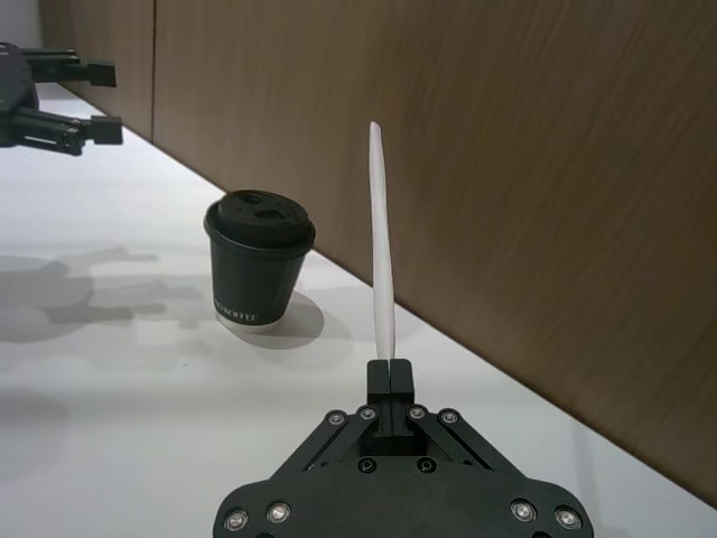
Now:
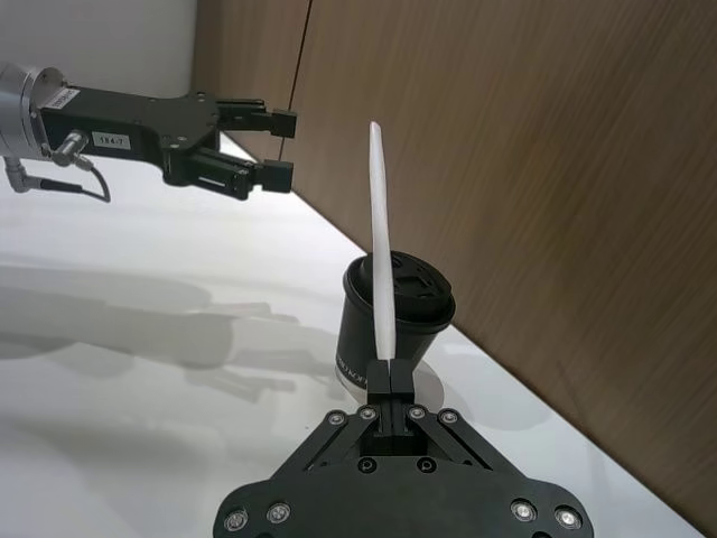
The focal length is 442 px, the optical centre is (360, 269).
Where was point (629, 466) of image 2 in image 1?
[492, 358]
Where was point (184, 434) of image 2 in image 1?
[52, 388]
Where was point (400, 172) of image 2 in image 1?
[267, 120]
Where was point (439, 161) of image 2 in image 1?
[301, 105]
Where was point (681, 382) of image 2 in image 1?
[520, 275]
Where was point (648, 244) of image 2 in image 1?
[480, 157]
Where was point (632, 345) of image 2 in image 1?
[481, 251]
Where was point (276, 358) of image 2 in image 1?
[152, 309]
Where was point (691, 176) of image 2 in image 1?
[505, 90]
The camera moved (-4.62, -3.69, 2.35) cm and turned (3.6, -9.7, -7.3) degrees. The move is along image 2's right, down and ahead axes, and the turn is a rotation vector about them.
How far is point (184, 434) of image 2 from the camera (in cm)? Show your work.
Match in image 1: (52, 388)
Lens distortion: small
With the camera's turn undone = (52, 388) rotated by (-3.6, 9.7, 7.3) degrees = (136, 373)
Disparity in y = 373 − 434 = -61 px
Pixels from centre = 373 − 269 = 104 px
Depth = (focal length × move down − pixels from centre × move ahead) / disparity = (442 × (-3.69) − 104 × 2.35) / (-61) = (-1630.98 − 244.4) / (-61) = -1875.38 / (-61) = 30.7 cm
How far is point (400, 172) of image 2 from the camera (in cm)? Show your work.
Match in image 1: (267, 120)
Lens distortion: small
With the camera's turn undone = (267, 120) rotated by (-3.6, 9.7, 7.3) degrees = (361, 147)
Disparity in x = 361 − 400 = -39 px
Pixels from centre = 361 − 360 = 1 px
Depth = (focal length × move right − pixels from centre × move ahead) / disparity = (442 × (-4.62) − 1 × 2.35) / (-39) = (-2042.04 − 2.35) / (-39) = -2044.39 / (-39) = 52.4 cm
